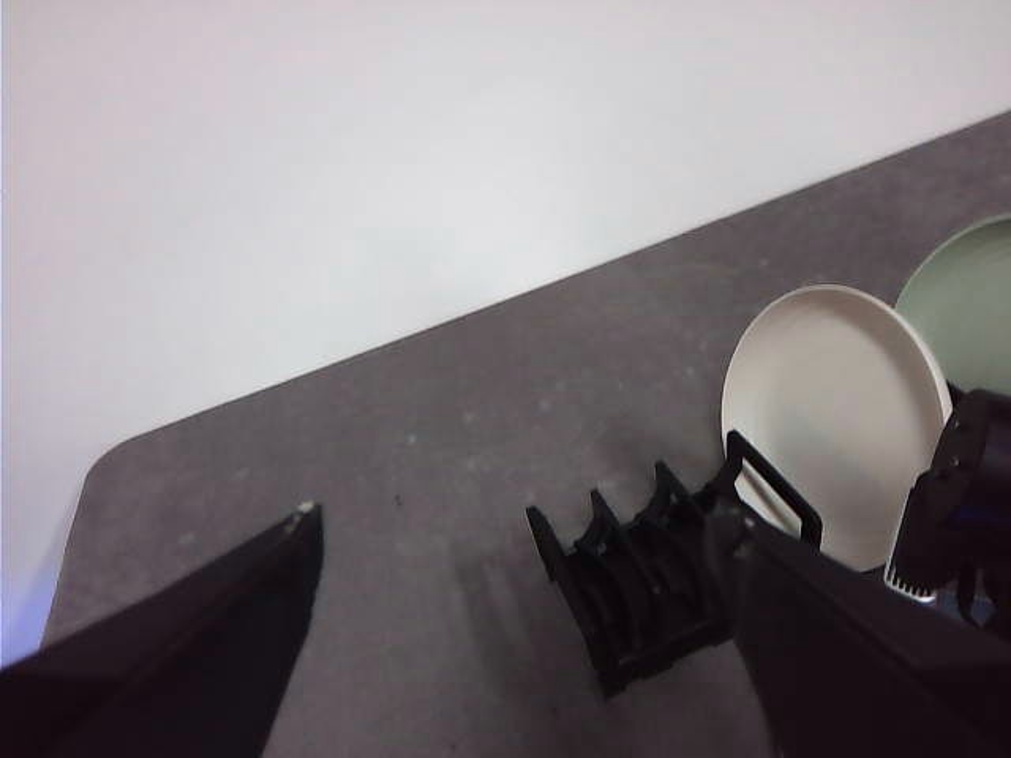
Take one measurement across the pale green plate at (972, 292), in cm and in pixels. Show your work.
Actual span ≈ 11.2 cm
Edge pixels: (953, 236), (953, 384)
Apparent span = 384 - 236 = 148 px
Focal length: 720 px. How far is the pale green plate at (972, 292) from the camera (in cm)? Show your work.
Depth = focal length × actual span / apparent span = 720 × 11.2 / 148 = 54.5 cm
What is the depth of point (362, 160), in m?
0.776
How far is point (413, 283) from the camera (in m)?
0.871
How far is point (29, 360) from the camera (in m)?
0.800
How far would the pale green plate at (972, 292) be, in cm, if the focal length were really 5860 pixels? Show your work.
Depth = focal length × actual span / apparent span = 5860 × 11.2 / 148 = 443.5 cm
